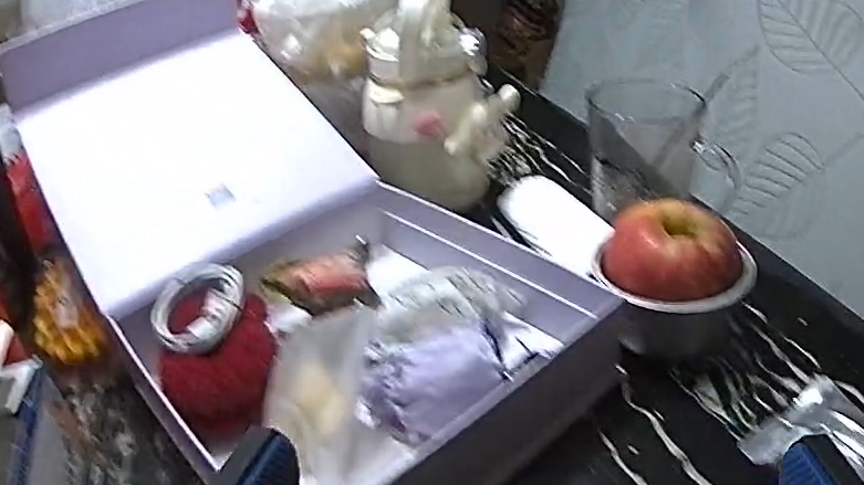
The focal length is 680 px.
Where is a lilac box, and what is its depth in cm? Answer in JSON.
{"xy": [169, 143], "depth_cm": 44.3}
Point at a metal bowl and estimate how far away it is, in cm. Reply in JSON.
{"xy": [655, 327], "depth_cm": 37.5}
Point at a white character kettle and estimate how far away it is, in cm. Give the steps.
Position in the image: (434, 122)
Endpoints: (366, 56), (506, 114)
Size in pixels = √((506 - 366)² + (114 - 56)²) = 152 px
True size ≈ 11.7 cm
Distance from the camera = focal length · true size / size in pixels = 680 · 11.7 / 152 = 52.3 cm
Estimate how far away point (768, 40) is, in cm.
60.4
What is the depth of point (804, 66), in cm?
58.2
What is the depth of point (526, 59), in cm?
250.2
